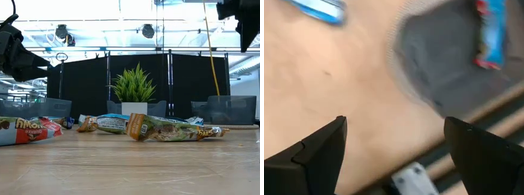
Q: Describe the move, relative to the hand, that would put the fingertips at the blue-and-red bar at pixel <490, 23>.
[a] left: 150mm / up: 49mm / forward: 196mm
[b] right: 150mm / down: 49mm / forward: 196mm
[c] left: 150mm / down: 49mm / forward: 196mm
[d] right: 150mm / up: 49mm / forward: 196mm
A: [d]
